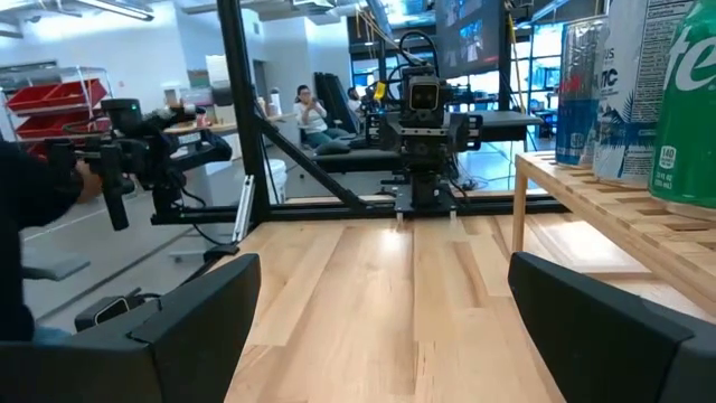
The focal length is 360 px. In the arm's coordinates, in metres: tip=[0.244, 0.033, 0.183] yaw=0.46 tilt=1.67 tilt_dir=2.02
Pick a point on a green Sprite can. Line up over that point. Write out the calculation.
Green Sprite can: pixel (682, 184)
Where the gripper would land: below the image
Error right in the image ≈ 0.183 m
Error up in the image ≈ 0.105 m
Image right, in the arm's axes = (cos(yaw), sin(yaw)) = (cos(0.46), sin(0.46)) = (0.896, 0.444)
Image up, in the arm's axes = (-sin(yaw), cos(yaw)) = (-0.444, 0.896)
Move = error right * image right + error up * image up = 0.183 * (0.896, 0.444) + 0.105 * (-0.444, 0.896) = (0.117, 0.175) m
Target = tip + move = (0.244, 0.033) + (0.117, 0.175) = (0.361, 0.208) m
Length of the move = sqrt(0.117^2 + 0.175^2) = 0.211 m
Already lined up (within 0.02 m)? 0.211 >= 0.02, so no
